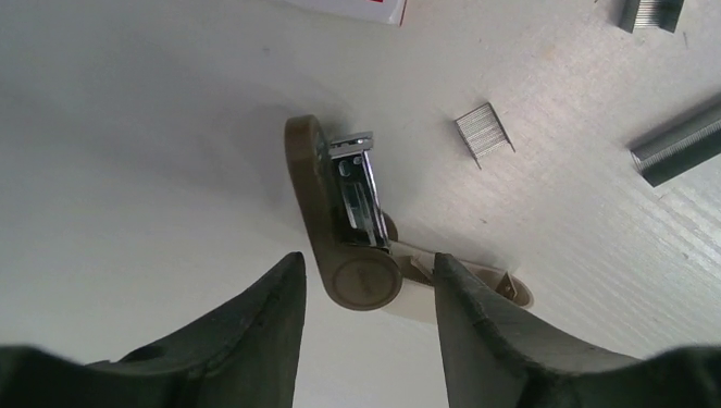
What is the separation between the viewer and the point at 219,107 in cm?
15.2

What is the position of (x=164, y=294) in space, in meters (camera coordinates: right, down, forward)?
(-0.080, 0.037, 0.193)

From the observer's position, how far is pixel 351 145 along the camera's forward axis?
0.141 metres

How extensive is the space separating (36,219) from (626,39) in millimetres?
210

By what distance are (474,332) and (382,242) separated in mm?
60

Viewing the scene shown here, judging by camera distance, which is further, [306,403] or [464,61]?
[306,403]

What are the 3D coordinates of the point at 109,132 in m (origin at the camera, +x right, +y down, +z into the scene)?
(-0.083, -0.024, 0.157)

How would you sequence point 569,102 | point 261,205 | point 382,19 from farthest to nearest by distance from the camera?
1. point 261,205
2. point 569,102
3. point 382,19

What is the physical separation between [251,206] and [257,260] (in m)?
0.025

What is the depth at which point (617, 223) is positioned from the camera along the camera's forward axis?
0.171 meters

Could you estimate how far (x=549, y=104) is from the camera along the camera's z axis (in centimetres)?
14.8

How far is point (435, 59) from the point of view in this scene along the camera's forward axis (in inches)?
5.58

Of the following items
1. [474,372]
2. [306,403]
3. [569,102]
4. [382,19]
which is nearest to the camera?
[474,372]

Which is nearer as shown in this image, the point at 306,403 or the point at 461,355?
the point at 461,355

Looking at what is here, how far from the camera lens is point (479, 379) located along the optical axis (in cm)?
9.1

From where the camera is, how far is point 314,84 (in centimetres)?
14.7

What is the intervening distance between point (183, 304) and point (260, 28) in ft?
0.385

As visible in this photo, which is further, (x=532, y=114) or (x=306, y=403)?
(x=306, y=403)

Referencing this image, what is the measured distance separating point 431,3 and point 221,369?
11.2cm

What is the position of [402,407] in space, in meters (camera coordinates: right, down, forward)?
(0.021, 0.100, 0.228)

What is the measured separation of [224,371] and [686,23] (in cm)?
15.4

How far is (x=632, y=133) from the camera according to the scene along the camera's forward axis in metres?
0.152

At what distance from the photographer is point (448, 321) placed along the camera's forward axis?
0.126 m
